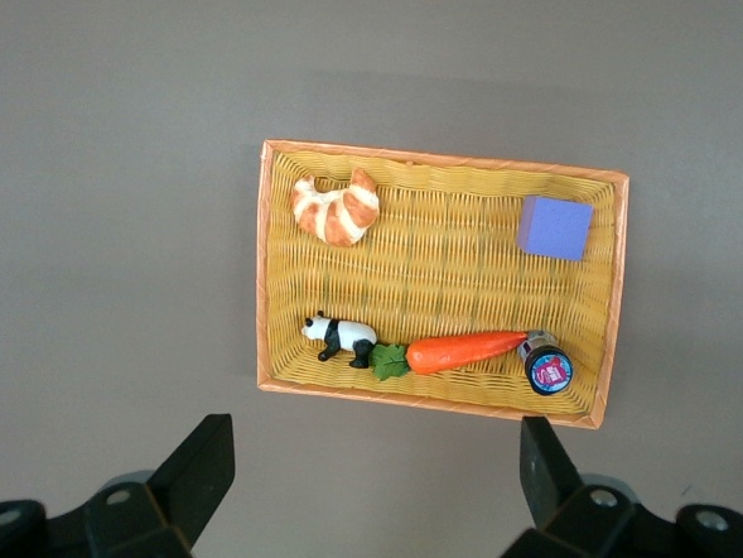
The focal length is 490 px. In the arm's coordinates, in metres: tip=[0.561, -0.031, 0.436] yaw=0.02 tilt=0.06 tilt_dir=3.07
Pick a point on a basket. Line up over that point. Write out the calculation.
Basket: at (438, 268)
Going straight down, the gripper lands at: (422, 282)
Gap right in the image ≈ 0.019 m
Gap up in the image ≈ 0.018 m
Image right, in the arm's axes = (cos(yaw), sin(yaw)) = (cos(0.02), sin(0.02)) = (1.000, 0.020)
Image up, in the arm's axes = (-sin(yaw), cos(yaw)) = (-0.020, 1.000)
Move = gap right * image right + gap up * image up = 0.019 * (1.000, 0.020) + 0.018 * (-0.020, 1.000) = (0.019, 0.018) m
Goal = tip + move = (0.561, -0.031) + (0.019, 0.018) = (0.580, -0.013) m
Distance to move = sqrt(0.019^2 + 0.018^2) = 0.026 m
Lined up already (within 0.02 m)? 0.026 >= 0.02, so no
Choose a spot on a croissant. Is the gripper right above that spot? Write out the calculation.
Croissant: at (337, 216)
Going straight down, the gripper lands at: (422, 282)
Gap right in the image ≈ -0.092 m
Gap up in the image ≈ 0.081 m
Image right, in the arm's axes = (cos(yaw), sin(yaw)) = (cos(0.02), sin(0.02)) = (1.000, 0.020)
Image up, in the arm's axes = (-sin(yaw), cos(yaw)) = (-0.020, 1.000)
Move = gap right * image right + gap up * image up = -0.092 * (1.000, 0.020) + 0.081 * (-0.020, 1.000) = (-0.094, 0.079) m
Goal = tip + move = (0.561, -0.031) + (-0.094, 0.079) = (0.467, 0.048) m
Distance to move = sqrt((-0.094)^2 + 0.079^2) = 0.123 m
Lined up (within 0.02 m)? 0.123 >= 0.02, so no
